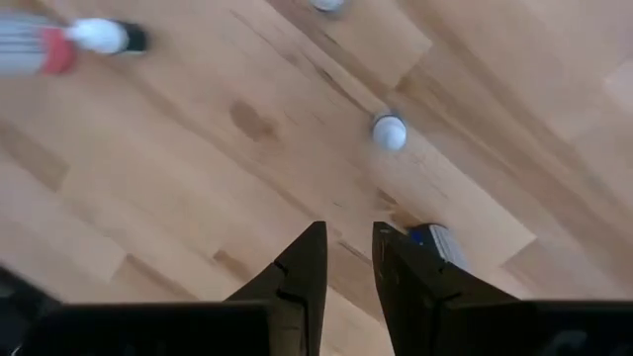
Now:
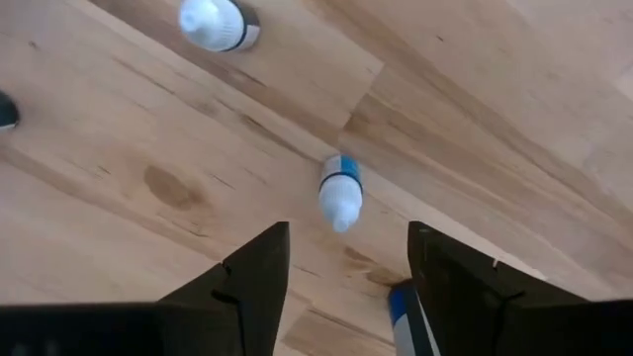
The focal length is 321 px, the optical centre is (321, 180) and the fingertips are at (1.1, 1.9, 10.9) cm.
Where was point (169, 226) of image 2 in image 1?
[241, 154]
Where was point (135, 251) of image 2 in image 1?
[207, 172]
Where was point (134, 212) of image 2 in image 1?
[217, 137]
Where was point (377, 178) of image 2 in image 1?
[412, 132]
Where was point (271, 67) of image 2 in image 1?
[349, 33]
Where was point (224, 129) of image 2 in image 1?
[302, 76]
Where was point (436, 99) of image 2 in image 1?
[467, 76]
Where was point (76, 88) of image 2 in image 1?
[198, 29]
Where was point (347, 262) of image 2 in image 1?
[377, 202]
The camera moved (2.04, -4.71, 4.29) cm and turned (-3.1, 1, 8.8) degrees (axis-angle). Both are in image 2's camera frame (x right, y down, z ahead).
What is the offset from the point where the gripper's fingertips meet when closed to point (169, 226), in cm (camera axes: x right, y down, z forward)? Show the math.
Same point in image 1: (241, 154)
Lens distortion: small
With the camera's turn undone = (241, 154) rotated by (3.1, -1, -8.8) degrees = (230, 149)
Parallax in y = 149 - 226 = -77 px
Pixels from centre = 149 - 180 = -31 px
Depth = (focal length × move down - pixels from centre × move ahead) / parallax = (321 × (-4.71) - (-31) × 4.29) / (-77) = (-1511.91 - (-132.99)) / (-77) = -1378.92 / (-77) = 17.9 cm
Right of the camera = (x - centre x) × depth / focal length = (169 - 321) × 17.9 / 321 = -8.5 cm
Down from the camera = (y - centre y) × depth / focal length = (226 - 180) × 17.9 / 321 = 2.6 cm
Offset = (right, down, depth) - fingertips = (-8.5, 2.6, 17.9) - (1.1, 1.9, 10.9) = (-9.6, 0.7, 7.0) cm
Between the fingers? no
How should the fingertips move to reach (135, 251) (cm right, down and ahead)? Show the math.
Same point in image 1: (207, 172)
Lens distortion: small
With the camera's turn undone = (207, 172) rotated by (3.1, -1, -8.8) degrees = (199, 173)
Parallax in y = 173 - 251 = -78 px
Pixels from centre = 173 - 180 = -7 px
Depth = (focal length × move down - pixels from centre × move ahead) / parallax = (321 × (-4.71) - (-7) × 4.29) / (-78) = (-1511.91 - (-30.03)) / (-78) = -1481.88 / (-78) = 19.0 cm
Right of the camera ≈ -11.2 cm
Down from the camera ≈ 4.3 cm
Offset = (right, down, depth) - fingertips = (-11.2, 4.3, 19.0) - (1.1, 1.9, 10.9) = (-12.3, 2.4, 8.1) cm
Between the fingers? no
